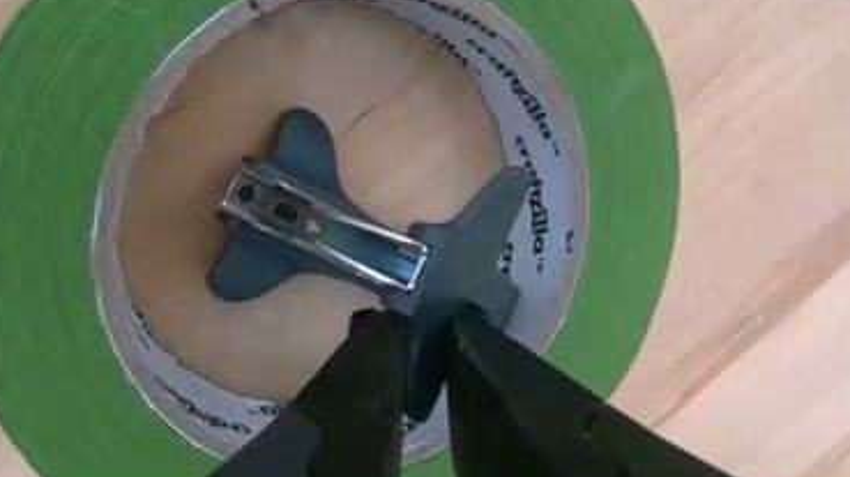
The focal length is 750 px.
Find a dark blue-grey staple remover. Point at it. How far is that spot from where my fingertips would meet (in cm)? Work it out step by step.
Where the fingertips would meet: at (427, 352), depth ≈ 11.0 cm
Dark blue-grey staple remover: at (431, 273), depth ≈ 12.1 cm
Forward = object depth − fingertip depth = 12.1 − 11.0 = 1.1 cm
Right of the fingertips ≈ 0.2 cm
Down from the fingertips ≈ -1.1 cm
Total distance = √(forward² + right² + down²) = √(1.1² + 0.2² + (-1.1)²) = 1.6 cm
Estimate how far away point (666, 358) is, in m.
0.18
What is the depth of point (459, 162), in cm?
14.9
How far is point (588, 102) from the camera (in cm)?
12.5
